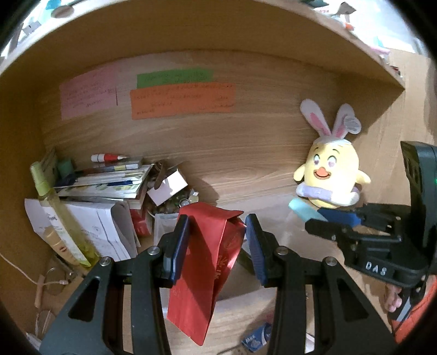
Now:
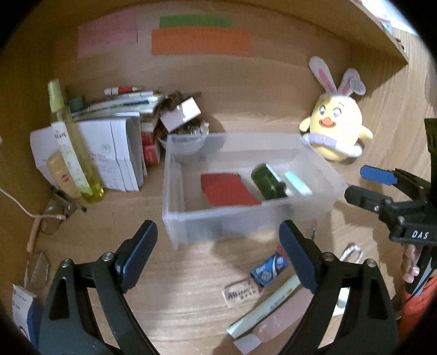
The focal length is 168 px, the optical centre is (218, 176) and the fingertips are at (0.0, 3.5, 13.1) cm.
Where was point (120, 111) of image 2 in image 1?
[105, 193]
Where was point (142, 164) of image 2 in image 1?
[135, 238]
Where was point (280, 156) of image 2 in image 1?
[273, 219]
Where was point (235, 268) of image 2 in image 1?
[226, 338]
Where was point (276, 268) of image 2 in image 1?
[265, 337]
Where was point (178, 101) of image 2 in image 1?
[163, 175]
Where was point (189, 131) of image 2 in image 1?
[178, 202]
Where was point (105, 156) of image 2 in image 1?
[97, 235]
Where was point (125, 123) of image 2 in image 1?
[110, 211]
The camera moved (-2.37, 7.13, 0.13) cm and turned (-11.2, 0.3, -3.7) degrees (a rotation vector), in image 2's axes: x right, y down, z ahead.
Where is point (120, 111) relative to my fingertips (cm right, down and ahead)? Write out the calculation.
Same point in image 1: (105, 193)
Lens distortion: too large to triangulate
Estimated depth ≈ 20.6 cm
Right of the camera ≈ -14.7 cm
Down from the camera ≈ -9.7 cm
Offset = (right, down, depth) − fingertips = (-14.7, -9.7, 20.6) − (0.0, 3.5, 13.1) = (-14.7, -13.2, 7.5) cm
Would closing now pinch that exact spot? no
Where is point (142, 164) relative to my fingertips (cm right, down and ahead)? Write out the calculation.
Same point in image 1: (135, 238)
Lens distortion: too large to triangulate
Estimated depth ≈ 28.7 cm
Right of the camera ≈ -13.9 cm
Down from the camera ≈ -2.2 cm
Offset = (right, down, depth) − fingertips = (-13.9, -2.2, 28.7) − (0.0, 3.5, 13.1) = (-13.9, -5.7, 15.6) cm
Would closing now pinch that exact spot? no
